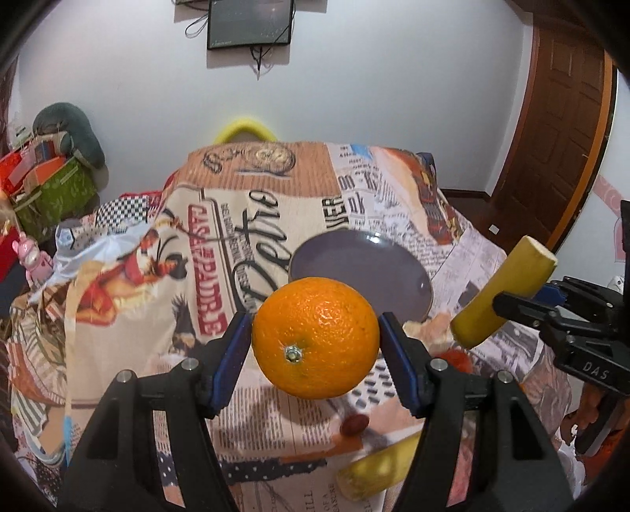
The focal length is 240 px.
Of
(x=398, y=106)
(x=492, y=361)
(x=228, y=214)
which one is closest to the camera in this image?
(x=492, y=361)

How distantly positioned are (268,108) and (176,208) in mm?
999

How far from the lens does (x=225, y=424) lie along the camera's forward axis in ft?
0.56

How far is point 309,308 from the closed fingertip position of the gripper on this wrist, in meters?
0.03

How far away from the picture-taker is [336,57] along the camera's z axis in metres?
0.94

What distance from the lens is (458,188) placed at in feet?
5.78

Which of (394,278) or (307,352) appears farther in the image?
(394,278)

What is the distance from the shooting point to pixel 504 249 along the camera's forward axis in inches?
53.88

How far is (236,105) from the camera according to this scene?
102.5 cm

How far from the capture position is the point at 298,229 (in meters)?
0.41

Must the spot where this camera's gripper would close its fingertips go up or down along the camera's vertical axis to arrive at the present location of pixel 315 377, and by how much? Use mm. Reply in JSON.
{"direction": "down", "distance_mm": 18}

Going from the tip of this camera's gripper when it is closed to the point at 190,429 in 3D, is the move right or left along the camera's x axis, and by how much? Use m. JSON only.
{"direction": "left", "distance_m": 0.033}

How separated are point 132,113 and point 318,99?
3.359ft

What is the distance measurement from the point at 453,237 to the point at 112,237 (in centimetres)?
75.2

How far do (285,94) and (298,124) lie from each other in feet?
0.62

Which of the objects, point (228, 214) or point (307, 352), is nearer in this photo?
point (307, 352)

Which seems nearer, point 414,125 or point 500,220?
point 414,125

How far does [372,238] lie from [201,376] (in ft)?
1.11

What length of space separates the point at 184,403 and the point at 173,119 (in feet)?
4.49

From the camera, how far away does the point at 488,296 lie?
143 millimetres

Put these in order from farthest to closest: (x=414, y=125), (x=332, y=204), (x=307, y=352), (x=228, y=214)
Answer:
1. (x=414, y=125)
2. (x=332, y=204)
3. (x=228, y=214)
4. (x=307, y=352)

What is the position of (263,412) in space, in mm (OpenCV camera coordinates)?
(-49, 149, 187)

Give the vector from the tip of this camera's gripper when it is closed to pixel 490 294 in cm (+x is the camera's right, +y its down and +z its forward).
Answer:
(12.8, -0.5, 1.1)

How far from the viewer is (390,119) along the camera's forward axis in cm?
125.1

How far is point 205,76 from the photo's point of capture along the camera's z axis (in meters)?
0.86

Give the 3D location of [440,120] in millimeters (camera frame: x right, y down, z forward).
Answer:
(836, -898, 1295)

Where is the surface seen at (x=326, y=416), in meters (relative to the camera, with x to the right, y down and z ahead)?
(0.010, 0.152, 0.191)
